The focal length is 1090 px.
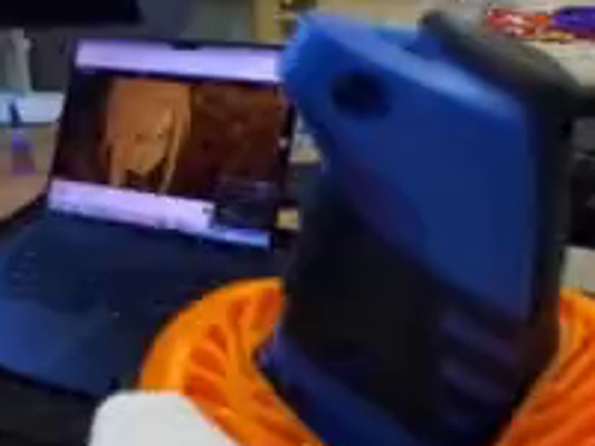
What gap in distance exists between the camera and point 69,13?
199.7 cm

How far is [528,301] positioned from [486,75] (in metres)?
0.034

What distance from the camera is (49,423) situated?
2432 millimetres

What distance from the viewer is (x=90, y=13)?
198.2 cm

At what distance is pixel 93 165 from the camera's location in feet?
4.006

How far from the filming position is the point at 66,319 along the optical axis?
1035mm

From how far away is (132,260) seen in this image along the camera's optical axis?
44.04 inches

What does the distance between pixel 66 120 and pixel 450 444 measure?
1133 mm

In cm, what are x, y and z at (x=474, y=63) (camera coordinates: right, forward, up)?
(2.6, 15.7, 2.3)

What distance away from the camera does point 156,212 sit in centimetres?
116.3

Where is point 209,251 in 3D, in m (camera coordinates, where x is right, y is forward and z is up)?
(-0.087, 1.114, -0.029)

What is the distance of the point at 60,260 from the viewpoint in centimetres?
114.1

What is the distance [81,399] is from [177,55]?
419 millimetres

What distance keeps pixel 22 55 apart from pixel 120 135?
123.4 centimetres

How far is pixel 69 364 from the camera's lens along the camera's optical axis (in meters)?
0.960

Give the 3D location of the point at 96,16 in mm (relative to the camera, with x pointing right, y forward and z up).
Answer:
(-351, 1981, 366)

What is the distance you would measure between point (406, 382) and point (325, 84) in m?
0.047
